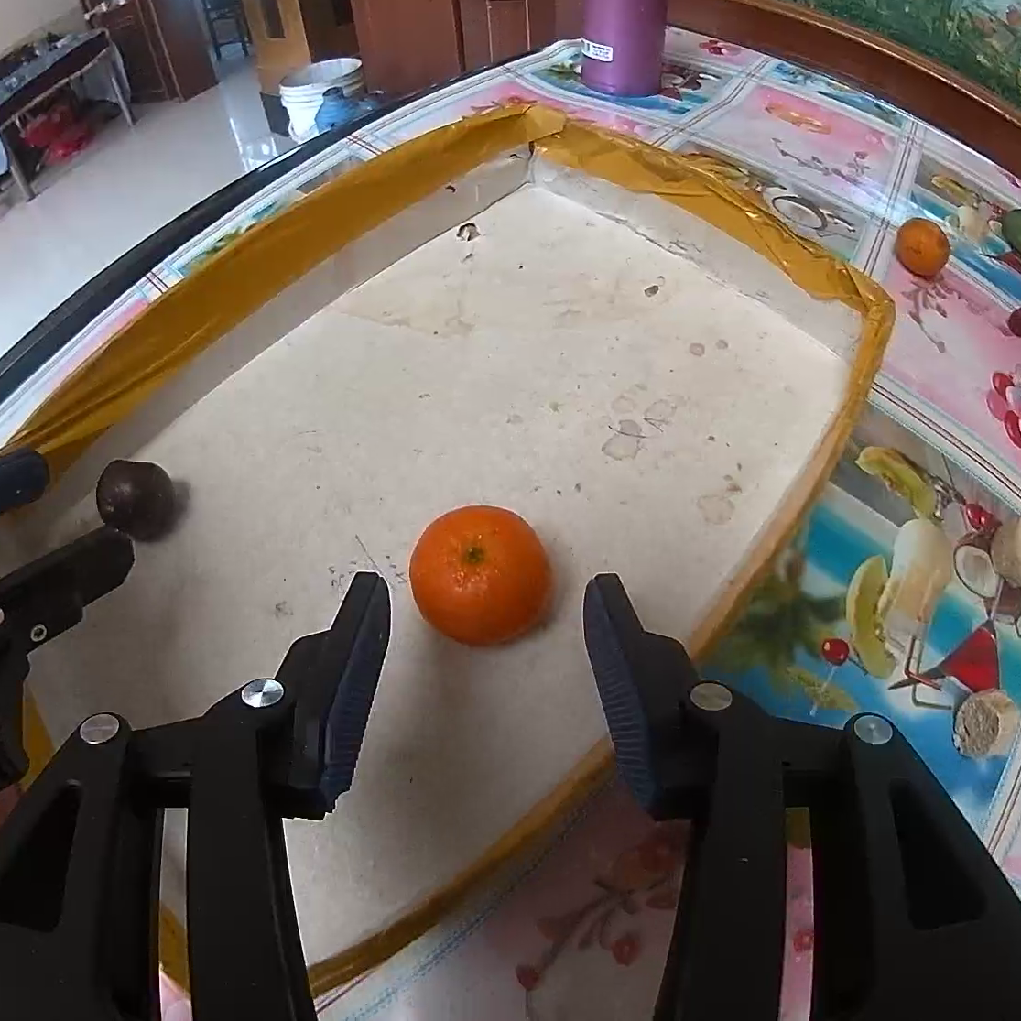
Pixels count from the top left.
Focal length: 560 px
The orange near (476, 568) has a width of 3 cm.
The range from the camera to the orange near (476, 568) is 13 cm.
